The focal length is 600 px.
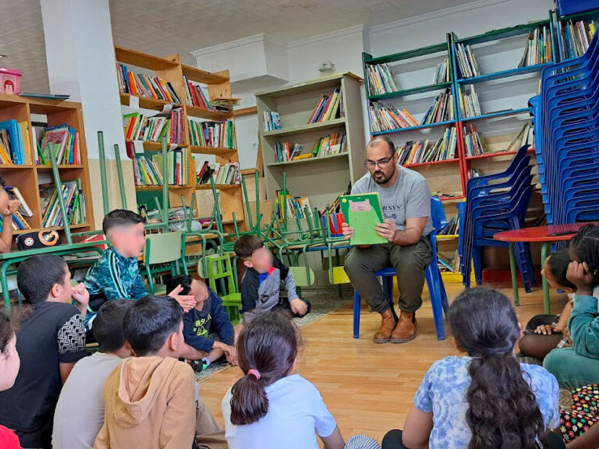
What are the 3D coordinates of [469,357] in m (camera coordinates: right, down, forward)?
(0.36, 0.28, 1.30)

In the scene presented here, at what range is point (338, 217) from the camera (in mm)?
5476

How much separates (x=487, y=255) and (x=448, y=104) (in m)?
1.58

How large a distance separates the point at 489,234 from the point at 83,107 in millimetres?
3221

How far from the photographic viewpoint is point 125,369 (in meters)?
1.60

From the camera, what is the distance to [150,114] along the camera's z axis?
6070 millimetres

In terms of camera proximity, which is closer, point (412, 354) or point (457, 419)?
point (457, 419)

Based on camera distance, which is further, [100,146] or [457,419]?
[100,146]

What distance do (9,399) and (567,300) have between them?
11.1ft

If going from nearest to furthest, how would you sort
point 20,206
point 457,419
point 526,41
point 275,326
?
point 457,419
point 275,326
point 20,206
point 526,41

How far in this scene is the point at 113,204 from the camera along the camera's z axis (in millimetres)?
4414

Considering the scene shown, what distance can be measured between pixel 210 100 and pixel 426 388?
5.24 m

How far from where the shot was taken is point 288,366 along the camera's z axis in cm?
146

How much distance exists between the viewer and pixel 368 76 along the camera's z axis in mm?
6332

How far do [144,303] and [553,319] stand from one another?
2.02m

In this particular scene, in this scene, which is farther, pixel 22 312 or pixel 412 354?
pixel 412 354

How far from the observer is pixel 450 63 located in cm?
595

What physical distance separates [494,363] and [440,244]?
483 centimetres

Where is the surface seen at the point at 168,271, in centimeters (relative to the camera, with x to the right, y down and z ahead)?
(-101, 36, 455)

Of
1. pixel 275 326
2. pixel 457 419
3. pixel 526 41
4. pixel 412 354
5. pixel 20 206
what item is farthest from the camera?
pixel 526 41

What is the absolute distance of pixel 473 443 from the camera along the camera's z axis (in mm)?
1185

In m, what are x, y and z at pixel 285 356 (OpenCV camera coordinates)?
(-0.03, 0.32, 1.43)

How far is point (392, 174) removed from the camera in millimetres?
3628
